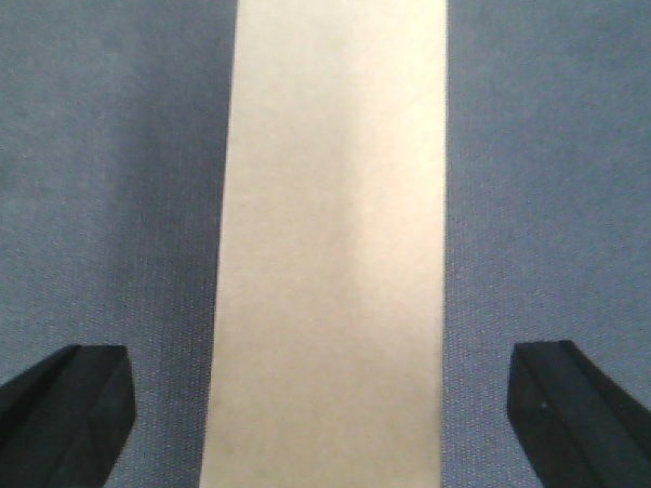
Compute the depth of the surface at (493,168) in camera coordinates.
1: 29.0 cm
2: 15.7 cm
3: 8.5 cm
4: 4.6 cm
Answer: 1
Which is nearer in depth, the surface at (509,452) or the surface at (296,71)?
1: the surface at (296,71)
2: the surface at (509,452)
Answer: 1
Find the depth of the surface at (294,215).
1: 7.2 cm
2: 47.7 cm
3: 25.4 cm
4: 13.6 cm
Answer: 4
